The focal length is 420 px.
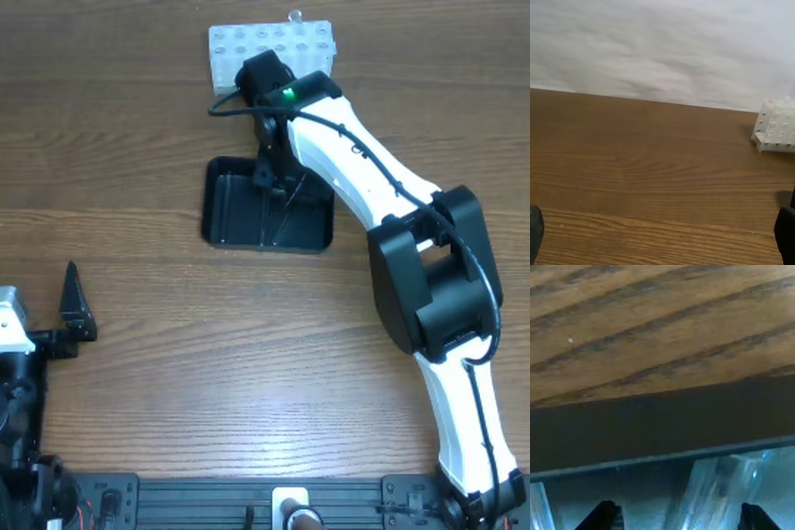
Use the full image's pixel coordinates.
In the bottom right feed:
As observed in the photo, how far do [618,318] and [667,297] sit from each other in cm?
1.2

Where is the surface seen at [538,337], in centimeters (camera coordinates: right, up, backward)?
(-2.8, 1.4, -9.7)

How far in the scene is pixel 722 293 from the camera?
3.64 inches

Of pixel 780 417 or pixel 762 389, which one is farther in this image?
pixel 762 389

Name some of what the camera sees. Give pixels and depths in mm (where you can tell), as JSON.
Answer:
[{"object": "clear test tube", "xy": [704, 518]}, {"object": "tray", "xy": [654, 428], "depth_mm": 72}]

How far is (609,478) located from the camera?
10.9cm

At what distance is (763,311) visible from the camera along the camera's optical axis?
0.308ft

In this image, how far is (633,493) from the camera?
111mm

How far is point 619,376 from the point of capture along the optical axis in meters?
0.100

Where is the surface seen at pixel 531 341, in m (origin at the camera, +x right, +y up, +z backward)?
(-0.030, 0.013, -0.097)

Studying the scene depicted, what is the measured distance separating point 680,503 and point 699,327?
0.158ft

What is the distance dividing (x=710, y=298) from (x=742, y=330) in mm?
10

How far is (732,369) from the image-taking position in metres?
0.099

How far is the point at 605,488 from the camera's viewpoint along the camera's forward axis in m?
0.111

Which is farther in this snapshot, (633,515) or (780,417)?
(633,515)

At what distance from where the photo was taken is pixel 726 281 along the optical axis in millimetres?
92
